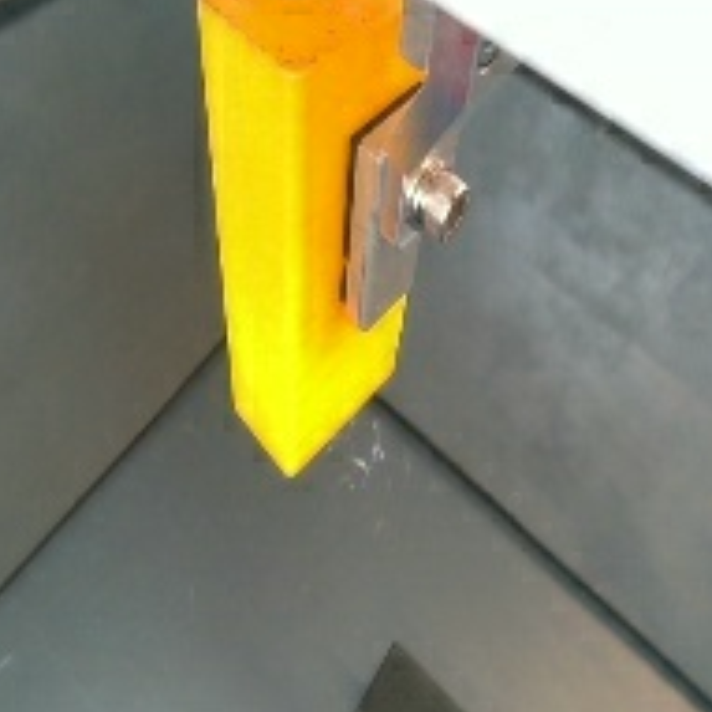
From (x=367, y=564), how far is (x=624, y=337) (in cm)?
20.6

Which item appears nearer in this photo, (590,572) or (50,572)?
(50,572)

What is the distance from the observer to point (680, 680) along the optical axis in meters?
0.404

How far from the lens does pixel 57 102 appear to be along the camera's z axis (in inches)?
14.09

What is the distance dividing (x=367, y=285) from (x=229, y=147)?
4.0 cm

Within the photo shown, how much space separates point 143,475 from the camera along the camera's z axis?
40.1 centimetres

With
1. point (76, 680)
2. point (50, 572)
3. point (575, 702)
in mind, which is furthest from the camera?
point (575, 702)

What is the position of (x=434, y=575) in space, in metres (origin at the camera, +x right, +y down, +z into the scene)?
(0.054, 0.114, 0.407)

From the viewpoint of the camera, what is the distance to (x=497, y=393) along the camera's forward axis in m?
0.429

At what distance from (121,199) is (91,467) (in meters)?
0.140

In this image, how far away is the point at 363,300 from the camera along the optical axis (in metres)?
0.145

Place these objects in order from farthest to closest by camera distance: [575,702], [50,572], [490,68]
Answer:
[575,702] → [50,572] → [490,68]

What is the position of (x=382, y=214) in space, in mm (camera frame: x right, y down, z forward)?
(5, -23, 128)

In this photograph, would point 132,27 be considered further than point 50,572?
Yes

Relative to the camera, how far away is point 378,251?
139 millimetres

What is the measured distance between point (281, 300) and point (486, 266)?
12.15 inches

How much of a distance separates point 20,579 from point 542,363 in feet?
1.203

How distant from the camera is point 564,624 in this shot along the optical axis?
408 mm

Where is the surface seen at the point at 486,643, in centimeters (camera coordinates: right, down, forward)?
(8.6, 14.3, 39.2)

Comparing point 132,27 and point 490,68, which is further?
point 132,27

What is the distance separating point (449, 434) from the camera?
44.0cm

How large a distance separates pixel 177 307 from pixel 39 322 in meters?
0.099

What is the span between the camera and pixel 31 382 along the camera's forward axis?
0.353 m
